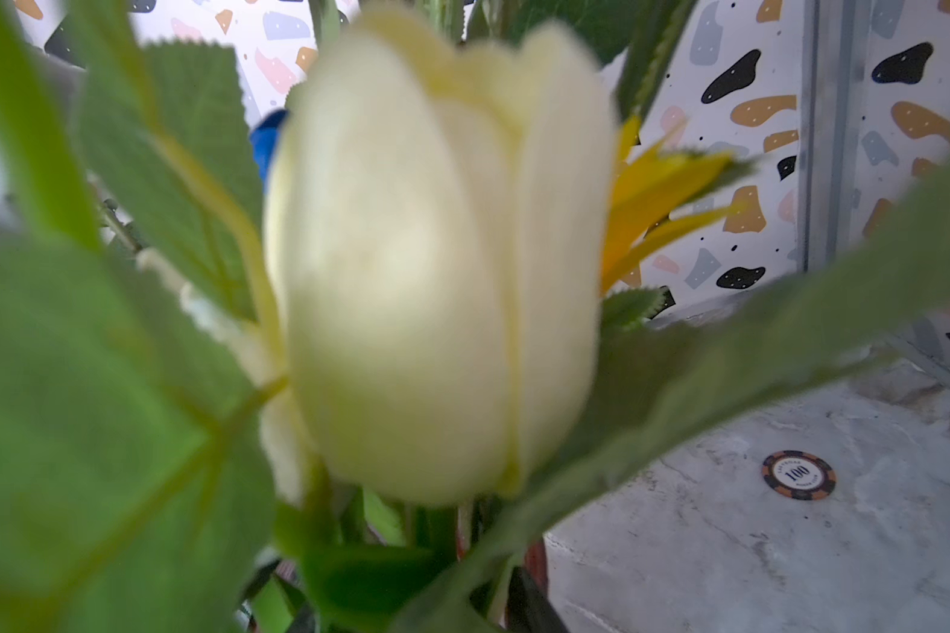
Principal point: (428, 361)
1. Taking the point where the gripper's fingers meet when closed as the origin, give the x, y, z location of the poker chip in cm along the camera axes, x right, y up, z backward.
[26.9, -2.6, -20.1]
